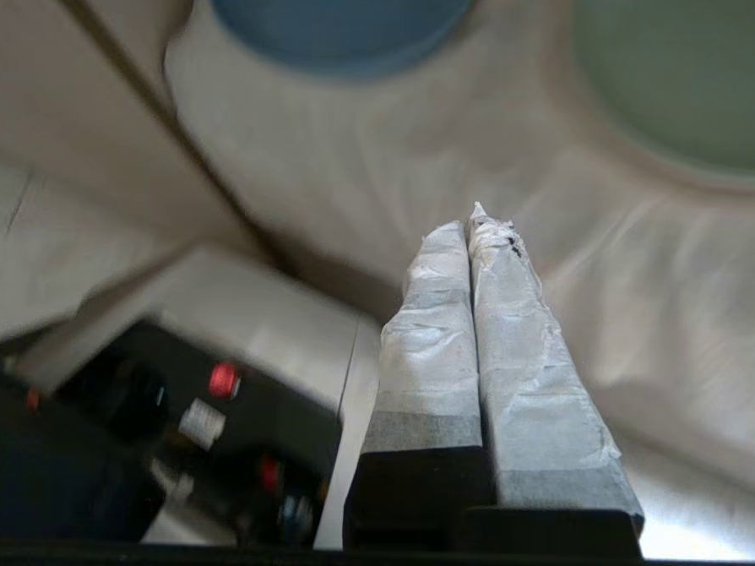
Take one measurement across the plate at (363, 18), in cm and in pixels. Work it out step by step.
Physical size ≈ 17.9 cm
Edge pixels: (216, 18), (463, 18)
Size in the image = 463 − 216 = 247 px
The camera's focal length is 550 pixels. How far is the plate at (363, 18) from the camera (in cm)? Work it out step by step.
Distance = focal length × physical size ÷ size in the image = 550 × 17.9 ÷ 247 = 39.9 cm
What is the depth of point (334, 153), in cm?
39.3
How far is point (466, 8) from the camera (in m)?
0.37
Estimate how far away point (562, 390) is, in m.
0.08
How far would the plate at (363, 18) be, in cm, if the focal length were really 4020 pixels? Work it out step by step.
Distance = focal length × physical size ÷ size in the image = 4020 × 17.9 ÷ 247 = 291.3 cm
